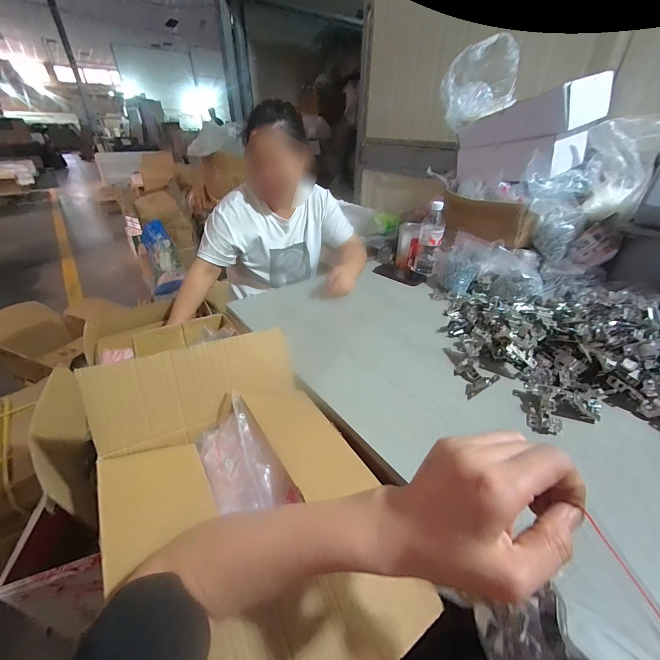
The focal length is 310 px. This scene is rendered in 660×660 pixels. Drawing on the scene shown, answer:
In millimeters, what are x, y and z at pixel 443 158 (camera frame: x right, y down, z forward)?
(452, -683, 1224)

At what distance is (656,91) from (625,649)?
3.583ft

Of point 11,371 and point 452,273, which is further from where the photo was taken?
point 11,371

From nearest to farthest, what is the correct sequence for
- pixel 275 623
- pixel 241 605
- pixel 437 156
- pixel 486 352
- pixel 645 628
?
1. pixel 645 628
2. pixel 241 605
3. pixel 275 623
4. pixel 486 352
5. pixel 437 156

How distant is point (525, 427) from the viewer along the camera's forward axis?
0.51 meters

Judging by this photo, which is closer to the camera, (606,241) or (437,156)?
(606,241)

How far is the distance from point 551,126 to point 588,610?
94.8cm

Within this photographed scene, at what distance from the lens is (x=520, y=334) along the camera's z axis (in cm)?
60.3

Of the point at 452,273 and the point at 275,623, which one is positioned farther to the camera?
the point at 452,273

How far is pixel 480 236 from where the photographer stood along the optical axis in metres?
0.93

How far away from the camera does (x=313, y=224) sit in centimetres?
104.5

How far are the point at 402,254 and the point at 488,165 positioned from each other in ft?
1.13

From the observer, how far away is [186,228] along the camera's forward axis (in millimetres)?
2284

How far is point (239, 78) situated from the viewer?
2226mm

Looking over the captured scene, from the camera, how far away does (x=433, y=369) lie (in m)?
0.63

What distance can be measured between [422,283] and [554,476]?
83.2 cm

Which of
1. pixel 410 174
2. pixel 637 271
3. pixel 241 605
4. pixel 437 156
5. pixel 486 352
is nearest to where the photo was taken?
pixel 241 605

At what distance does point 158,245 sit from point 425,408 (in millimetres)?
2179

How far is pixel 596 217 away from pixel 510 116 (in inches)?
13.73

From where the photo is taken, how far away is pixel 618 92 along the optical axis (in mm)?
784

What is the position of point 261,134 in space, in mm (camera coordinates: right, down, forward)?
(-185, -525, 827)

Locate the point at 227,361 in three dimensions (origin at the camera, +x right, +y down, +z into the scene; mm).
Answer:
(-166, 51, 497)

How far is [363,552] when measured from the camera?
21.1 cm
